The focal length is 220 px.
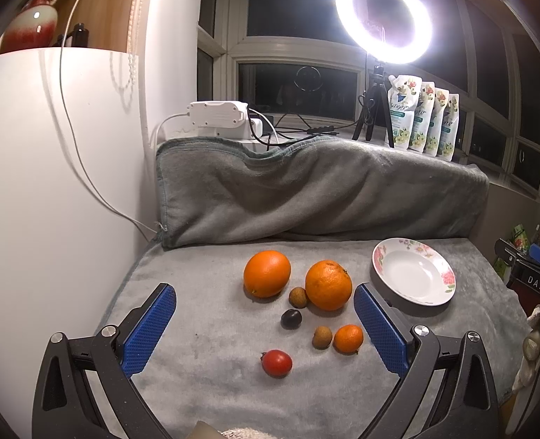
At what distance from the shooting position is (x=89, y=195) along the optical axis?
22.8 centimetres

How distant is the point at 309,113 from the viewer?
1053mm

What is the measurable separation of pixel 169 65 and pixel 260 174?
371 mm

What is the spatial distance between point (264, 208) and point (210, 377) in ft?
0.991

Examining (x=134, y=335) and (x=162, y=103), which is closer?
(x=134, y=335)

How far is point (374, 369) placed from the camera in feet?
0.636

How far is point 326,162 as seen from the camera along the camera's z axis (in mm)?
374

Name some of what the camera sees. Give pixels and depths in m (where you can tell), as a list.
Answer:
- power strip [218, 118]: 0.368 m
- folded grey blanket [318, 190]: 0.385 m
- small tangerine [348, 338]: 0.217 m
- dark plum [291, 319]: 0.255 m
- white cabinet [59, 200]
- red tomato [276, 362]: 0.194 m

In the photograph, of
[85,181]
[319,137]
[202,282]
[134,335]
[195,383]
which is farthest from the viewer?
[319,137]

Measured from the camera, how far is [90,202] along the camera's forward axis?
0.762 feet

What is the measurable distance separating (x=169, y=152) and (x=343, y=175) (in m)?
0.327

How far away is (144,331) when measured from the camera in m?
0.069

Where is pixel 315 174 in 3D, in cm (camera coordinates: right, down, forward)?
(8.4, -8.3, 38.6)

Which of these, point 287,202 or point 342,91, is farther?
point 342,91

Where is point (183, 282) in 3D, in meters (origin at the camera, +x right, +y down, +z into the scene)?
(-0.140, 0.102, 0.321)

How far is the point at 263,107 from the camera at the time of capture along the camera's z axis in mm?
1054

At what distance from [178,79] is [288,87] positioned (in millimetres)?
720

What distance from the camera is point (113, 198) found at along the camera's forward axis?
0.289 m
